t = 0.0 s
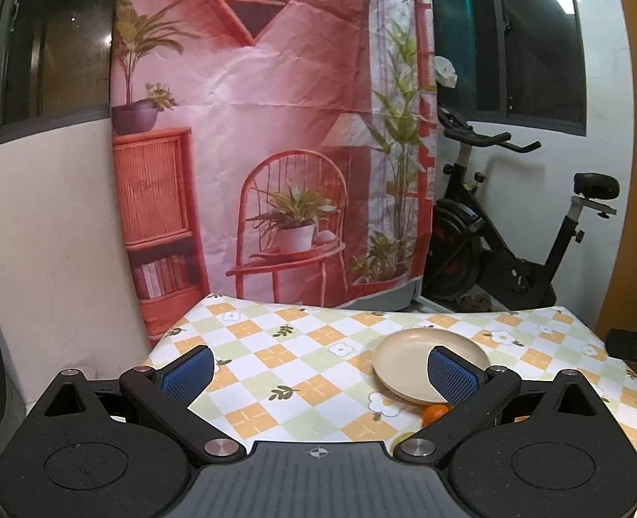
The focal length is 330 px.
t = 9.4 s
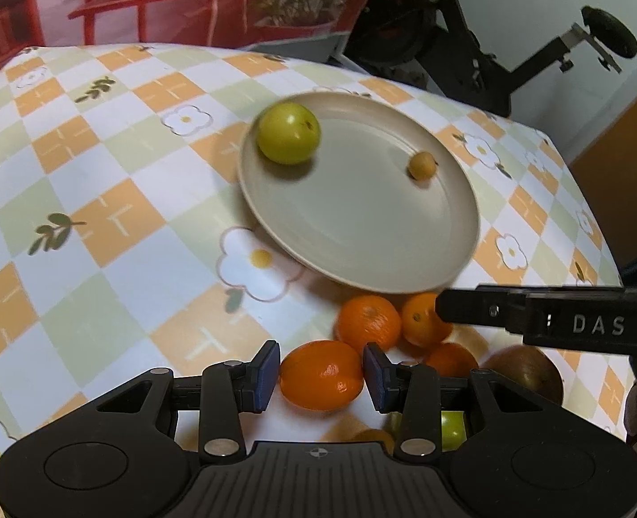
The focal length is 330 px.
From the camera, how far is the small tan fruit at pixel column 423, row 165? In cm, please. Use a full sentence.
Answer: The camera is separated from the small tan fruit at pixel column 423, row 165 by 26.9 cm.
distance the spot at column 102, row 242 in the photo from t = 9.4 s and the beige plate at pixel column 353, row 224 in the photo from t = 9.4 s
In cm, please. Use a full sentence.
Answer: The real-world distance between the spot at column 102, row 242 in the photo from t = 9.4 s and the beige plate at pixel column 353, row 224 in the photo from t = 9.4 s is approximately 17.8 cm.
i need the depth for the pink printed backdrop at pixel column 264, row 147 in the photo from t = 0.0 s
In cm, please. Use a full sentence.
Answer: Judging by eye, the pink printed backdrop at pixel column 264, row 147 in the photo from t = 0.0 s is 94.5 cm from the camera.
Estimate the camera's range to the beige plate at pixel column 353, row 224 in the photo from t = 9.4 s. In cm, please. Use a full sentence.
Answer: The range from the camera to the beige plate at pixel column 353, row 224 in the photo from t = 9.4 s is 24.2 cm.
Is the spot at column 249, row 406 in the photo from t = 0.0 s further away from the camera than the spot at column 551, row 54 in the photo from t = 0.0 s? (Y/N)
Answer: N
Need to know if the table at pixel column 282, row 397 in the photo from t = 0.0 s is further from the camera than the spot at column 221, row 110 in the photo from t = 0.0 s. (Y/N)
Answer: N
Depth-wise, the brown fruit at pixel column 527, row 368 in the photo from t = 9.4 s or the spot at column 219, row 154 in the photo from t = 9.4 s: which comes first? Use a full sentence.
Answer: From the camera's viewpoint, the closer of the brown fruit at pixel column 527, row 368 in the photo from t = 9.4 s and the spot at column 219, row 154 in the photo from t = 9.4 s is the brown fruit at pixel column 527, row 368 in the photo from t = 9.4 s.
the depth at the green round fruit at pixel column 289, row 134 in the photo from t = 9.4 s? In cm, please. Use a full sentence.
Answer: Along the camera's viewing axis, the green round fruit at pixel column 289, row 134 in the photo from t = 9.4 s is 22.0 cm out.
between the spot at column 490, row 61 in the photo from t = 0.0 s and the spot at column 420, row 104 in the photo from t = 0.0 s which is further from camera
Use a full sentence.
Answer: Looking at the spot at column 490, row 61 in the photo from t = 0.0 s and the spot at column 420, row 104 in the photo from t = 0.0 s, the one further back is the spot at column 490, row 61 in the photo from t = 0.0 s.
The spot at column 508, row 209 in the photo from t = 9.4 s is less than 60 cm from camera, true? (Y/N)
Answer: Y
